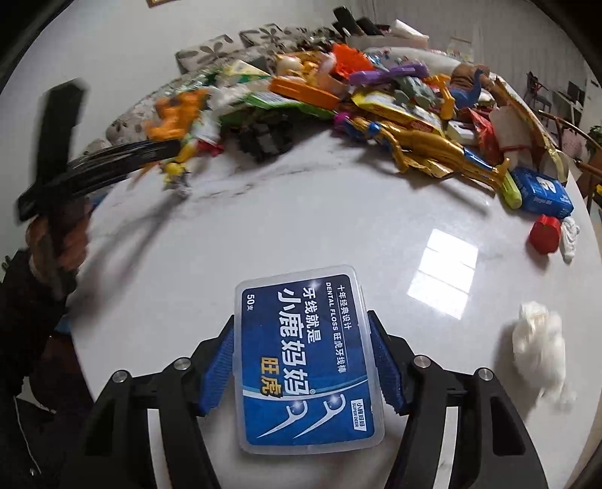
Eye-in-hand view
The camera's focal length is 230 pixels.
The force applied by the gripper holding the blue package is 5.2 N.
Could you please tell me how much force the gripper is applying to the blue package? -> The gripper is applying a force of 5.2 N.
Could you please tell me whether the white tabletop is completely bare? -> No, there are many items on the tabletop.
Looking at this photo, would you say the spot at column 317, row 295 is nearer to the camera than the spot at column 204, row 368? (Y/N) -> N
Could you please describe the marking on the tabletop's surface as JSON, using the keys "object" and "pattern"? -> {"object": "tabletop", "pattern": "grey marble-like veins on white"}
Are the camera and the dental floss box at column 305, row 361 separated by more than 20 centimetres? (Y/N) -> N
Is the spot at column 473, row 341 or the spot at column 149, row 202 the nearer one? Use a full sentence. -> Between the spot at column 473, row 341 and the spot at column 149, row 202, the one more in the foreground is the spot at column 473, row 341.
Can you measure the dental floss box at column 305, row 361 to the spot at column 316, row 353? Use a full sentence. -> Measured point to point, the dental floss box at column 305, row 361 and the spot at column 316, row 353 are 0.6 centimetres apart.
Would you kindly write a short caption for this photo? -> A black gripper holds a blue and clear package above a white table with a colourful heap of items at the back.
